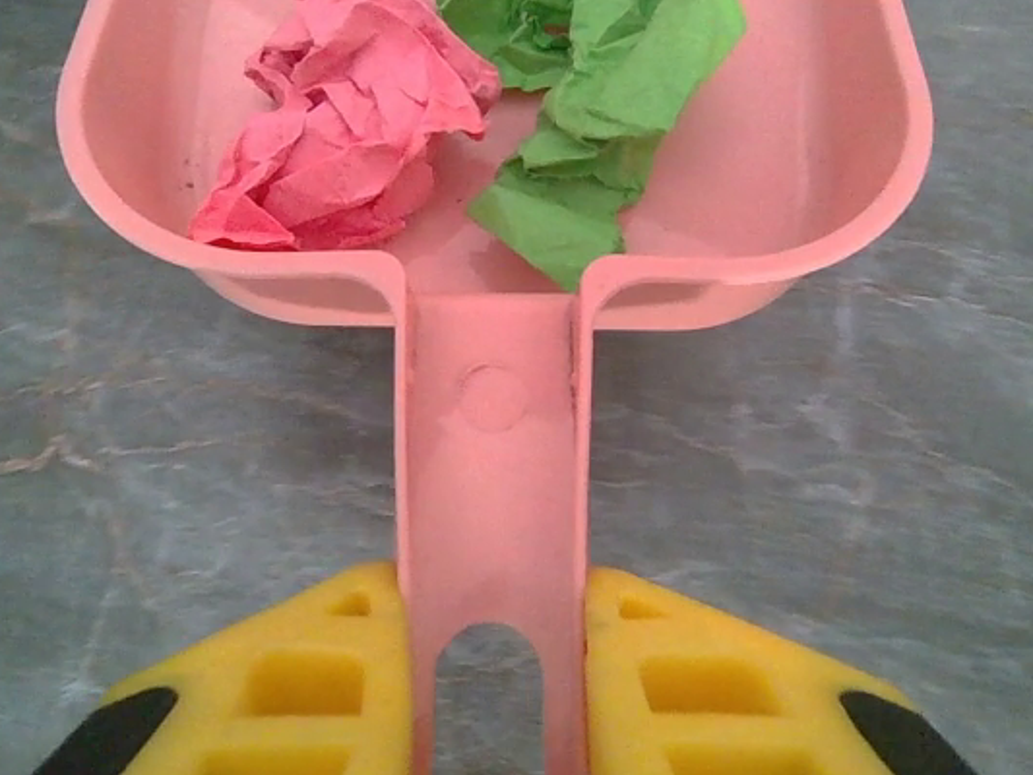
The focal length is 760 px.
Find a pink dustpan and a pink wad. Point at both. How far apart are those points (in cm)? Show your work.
Pink dustpan: at (797, 155), depth ≈ 13.8 cm
Pink wad: at (367, 76), depth ≈ 12.3 cm
Gap in the image plane ≈ 7.7 cm
Depth gap = 13.8 − 12.3 = 1.5 cm
Straight-line distance = √(gap in the image plane² + depth gap²) = √(7.7² + 1.5²) = 7.8 cm
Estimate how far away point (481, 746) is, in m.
0.156
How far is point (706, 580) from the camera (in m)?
0.175
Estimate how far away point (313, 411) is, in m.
0.185
